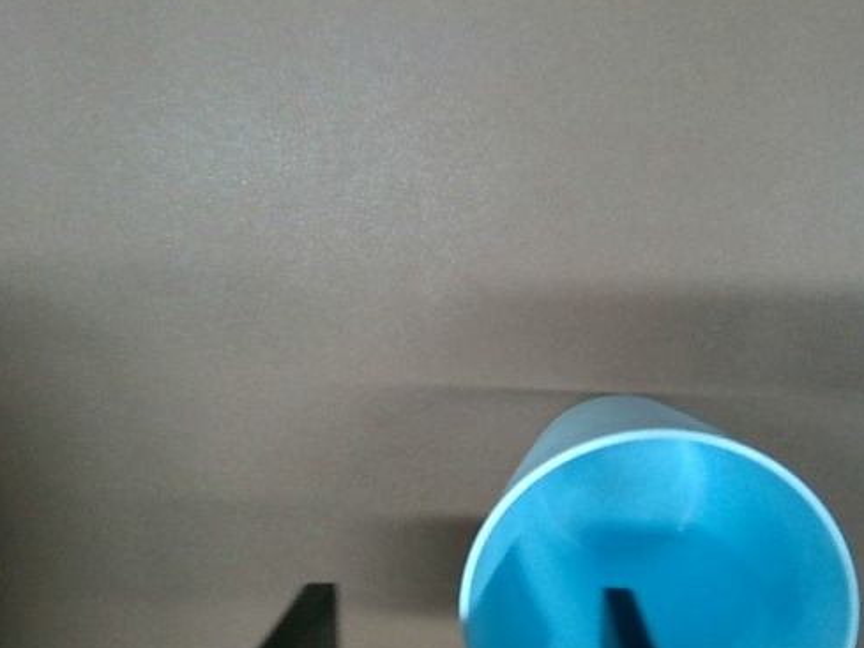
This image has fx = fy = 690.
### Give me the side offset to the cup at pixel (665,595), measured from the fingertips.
5.5 centimeters right.

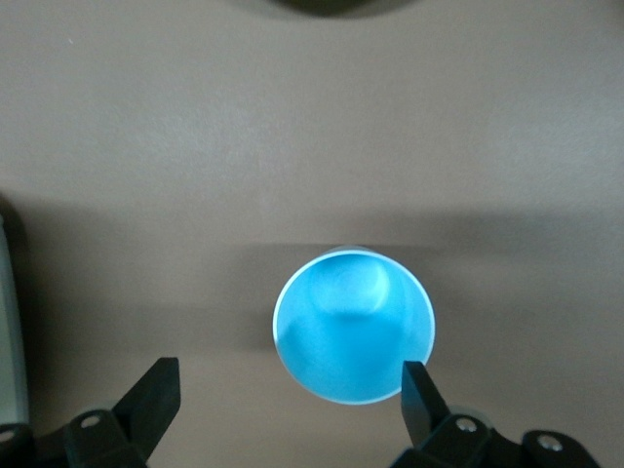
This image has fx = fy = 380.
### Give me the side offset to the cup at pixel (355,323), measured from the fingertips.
3.8 centimeters right.

